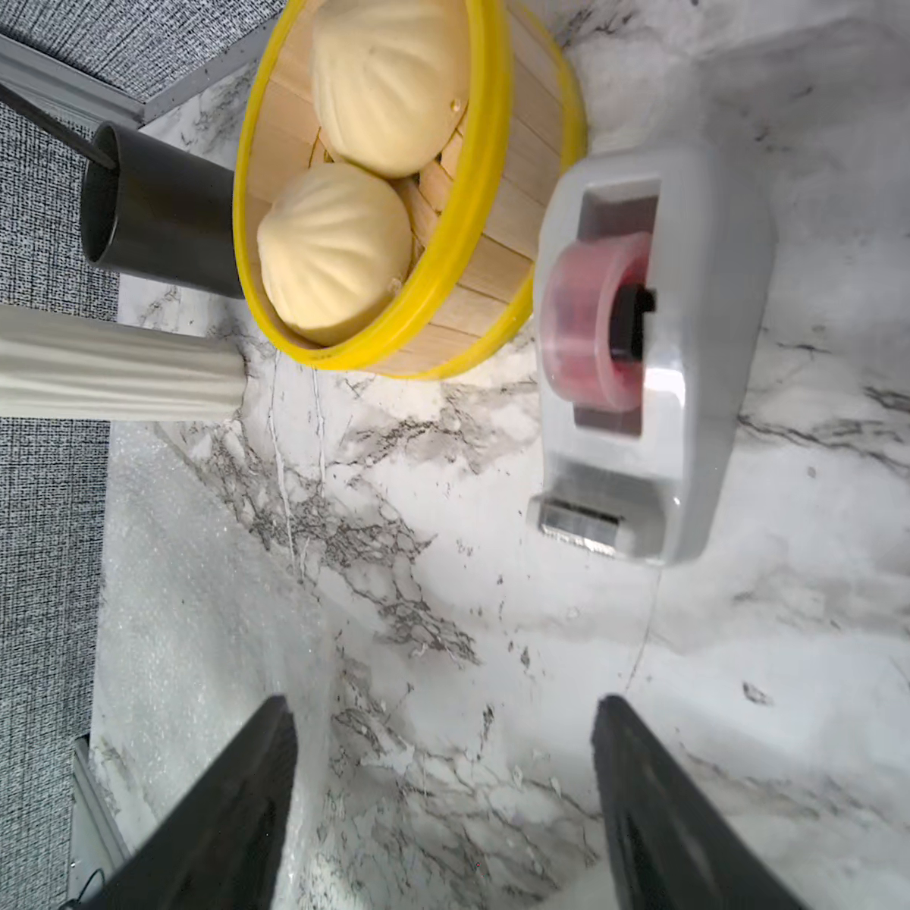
The slim white ribbed vase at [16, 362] lies roughly 31.0 centimeters from the fingertips.
In the plane normal to the approach direction, the tool must move to align with the white tape dispenser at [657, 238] by 5.4 centimeters right and 7.3 centimeters up.
Pointing the fingers straight at the tape roll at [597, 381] calls for a shift of 4.1 centimeters right and 3.9 centimeters up.
